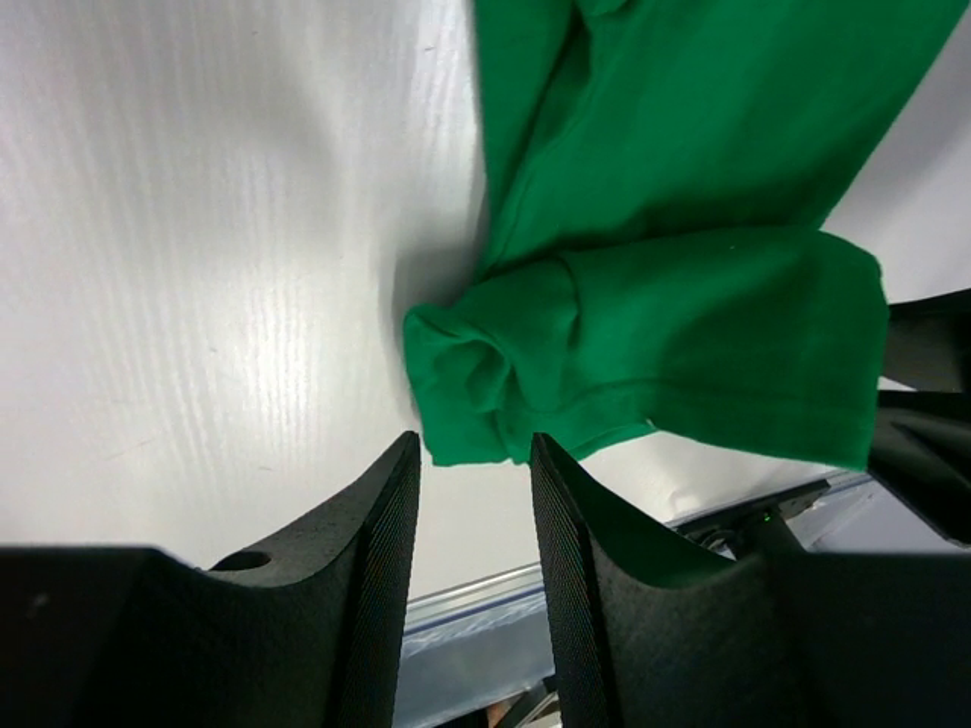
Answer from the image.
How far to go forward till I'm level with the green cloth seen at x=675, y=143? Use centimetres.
8.2 centimetres
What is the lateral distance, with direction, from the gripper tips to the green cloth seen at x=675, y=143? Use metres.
0.060 metres to the right
